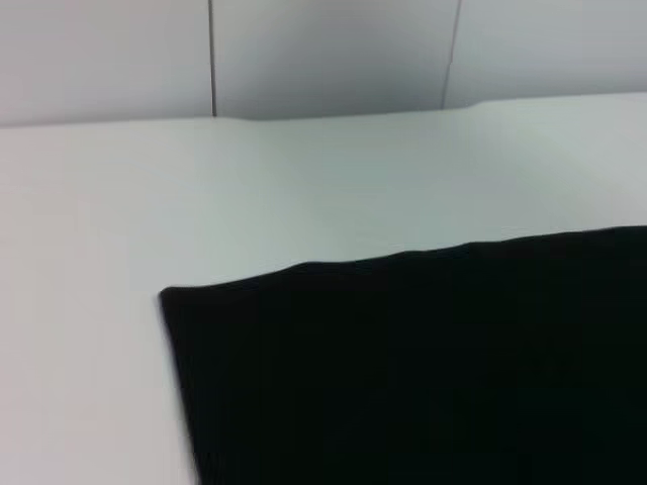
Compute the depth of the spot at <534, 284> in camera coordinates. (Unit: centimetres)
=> Approximately 50.3 centimetres.
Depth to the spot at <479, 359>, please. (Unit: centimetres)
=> About 42.4 centimetres from the camera.
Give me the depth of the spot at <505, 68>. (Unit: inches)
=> The depth is 35.5 inches.
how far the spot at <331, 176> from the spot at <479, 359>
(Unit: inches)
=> About 11.9 inches, straight-line.
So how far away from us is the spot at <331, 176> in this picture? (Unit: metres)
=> About 0.665 metres.
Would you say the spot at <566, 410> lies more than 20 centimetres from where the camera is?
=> yep
